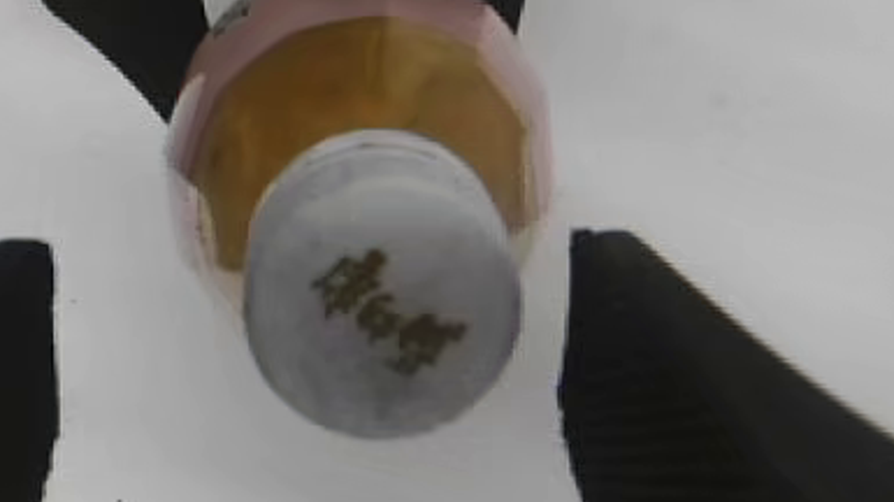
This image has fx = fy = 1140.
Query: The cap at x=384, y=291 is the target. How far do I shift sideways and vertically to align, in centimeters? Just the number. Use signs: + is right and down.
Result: (+0.7, -0.4)
